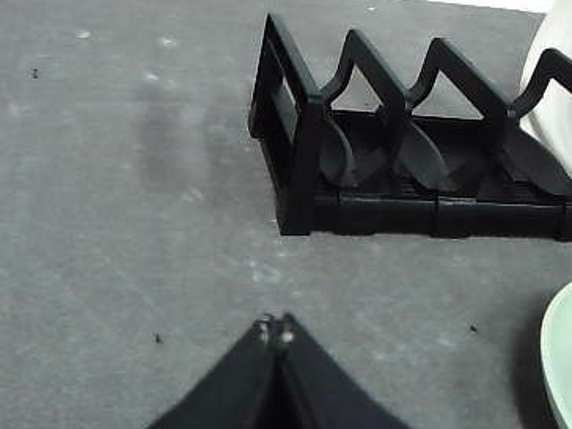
In this photo, does the rack near (392,154) lie less than 60 cm from the point the shot was taken from? (Y/N)
=> Y
Give me the range from the camera to point (469,278). (in centimeters) Digits only.
=> 36.3
In this image, which is closer: point (236,404) or point (516,384)?
=> point (236,404)
Based on this photo, what's the distance between point (393,341) and the rack near (392,154)? (in centimeters) Digits only.
=> 11.8
Checking: how far is point (500,425) from my camera right now? (in centimeters) Digits only.
=> 28.7
